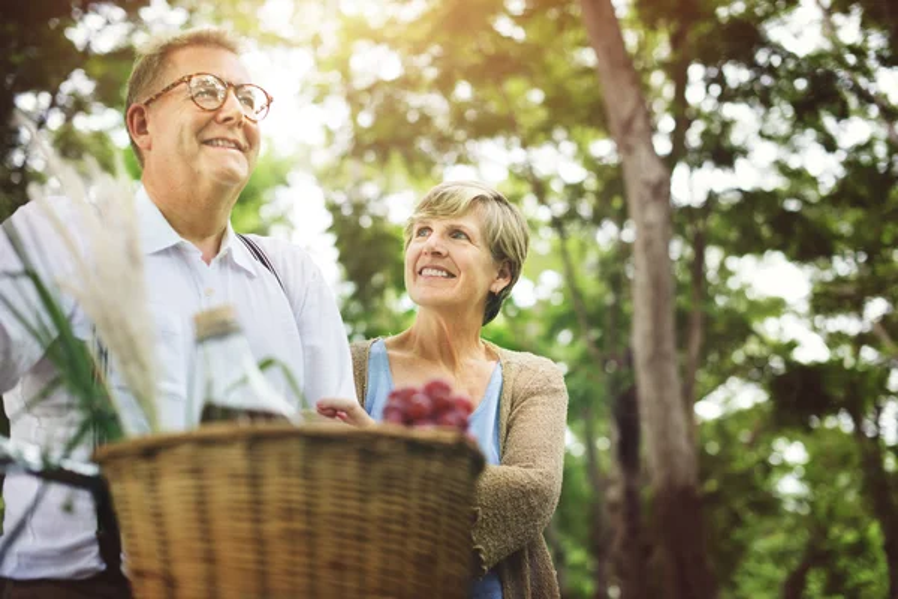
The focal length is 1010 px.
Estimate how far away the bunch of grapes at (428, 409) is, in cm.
142.3
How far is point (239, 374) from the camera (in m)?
1.455
